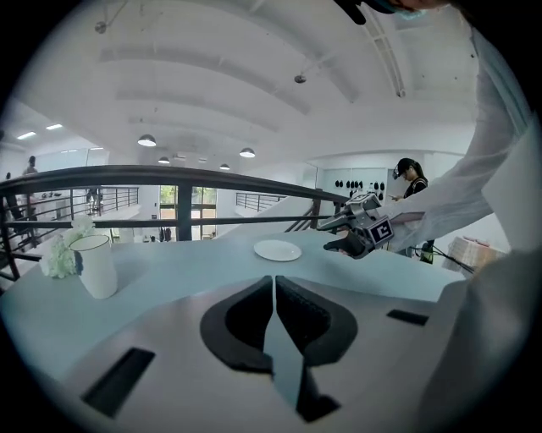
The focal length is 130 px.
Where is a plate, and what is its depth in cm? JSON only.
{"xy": [272, 250], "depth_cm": 41.2}
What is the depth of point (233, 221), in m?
0.666
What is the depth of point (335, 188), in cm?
467.7
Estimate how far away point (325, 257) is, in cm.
39.7
